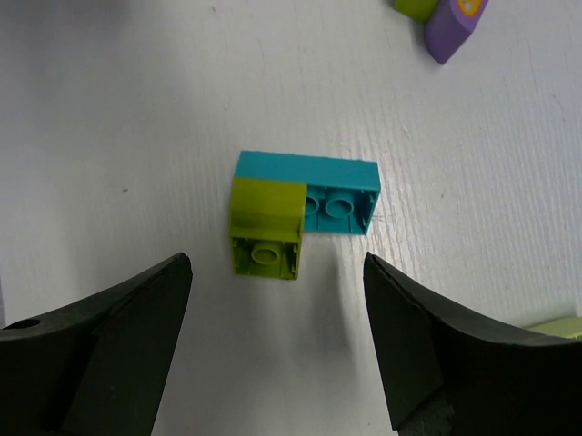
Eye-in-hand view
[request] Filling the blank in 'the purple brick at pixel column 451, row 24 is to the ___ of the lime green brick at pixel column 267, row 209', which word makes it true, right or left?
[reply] right
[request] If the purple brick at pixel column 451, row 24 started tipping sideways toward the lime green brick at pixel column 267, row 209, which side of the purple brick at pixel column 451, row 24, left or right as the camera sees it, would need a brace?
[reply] left
